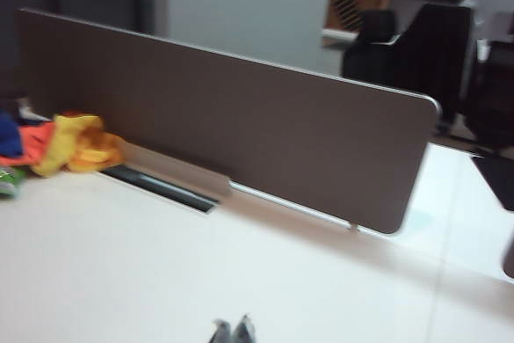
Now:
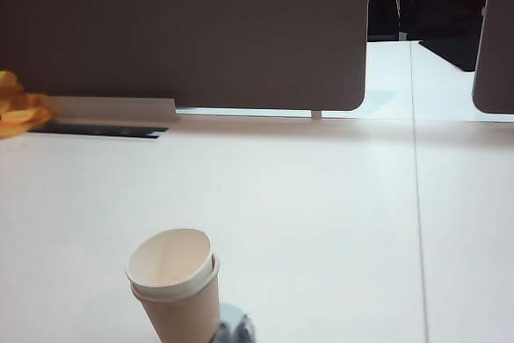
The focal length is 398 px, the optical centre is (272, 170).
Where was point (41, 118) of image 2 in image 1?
[113, 161]
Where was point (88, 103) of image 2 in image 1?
[156, 158]
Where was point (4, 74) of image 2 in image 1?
[95, 118]
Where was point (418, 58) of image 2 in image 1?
[467, 181]
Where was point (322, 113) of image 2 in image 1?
[359, 227]
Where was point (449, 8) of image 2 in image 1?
[512, 103]
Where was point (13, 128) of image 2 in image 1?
[87, 166]
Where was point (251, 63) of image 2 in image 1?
[307, 169]
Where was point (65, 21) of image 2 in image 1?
[156, 88]
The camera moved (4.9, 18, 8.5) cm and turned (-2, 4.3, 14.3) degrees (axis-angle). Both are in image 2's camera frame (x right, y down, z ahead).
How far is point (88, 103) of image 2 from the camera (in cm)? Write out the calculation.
Match in image 1: (156, 158)
Lens distortion: small
Without the rotation = (156, 158) rotated by (2, -4.3, -14.3) degrees = (122, 177)
Disparity in y = 177 − 103 = 74 px
Pixels from centre = 177 − 170 = 7 px
Depth = (focal length × move down − pixels from centre × move ahead) / disparity = (398 × 18 − 7 × 8.5) / 74 = (7164 − 59.5) / 74 = 7104.5 / 74 = 96.0 cm
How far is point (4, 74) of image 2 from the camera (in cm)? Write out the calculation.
Match in image 1: (95, 118)
Lens distortion: small
Without the rotation = (95, 118) rotated by (2, -4.3, -14.3) degrees = (48, 153)
Disparity in y = 153 − 74 = 79 px
Pixels from centre = 153 − 170 = -17 px
Depth = (focal length × move down − pixels from centre × move ahead) / disparity = (398 × 18 − (-17) × 8.5) / 79 = (7164 − (-144.5)) / 79 = 7308.5 / 79 = 92.5 cm
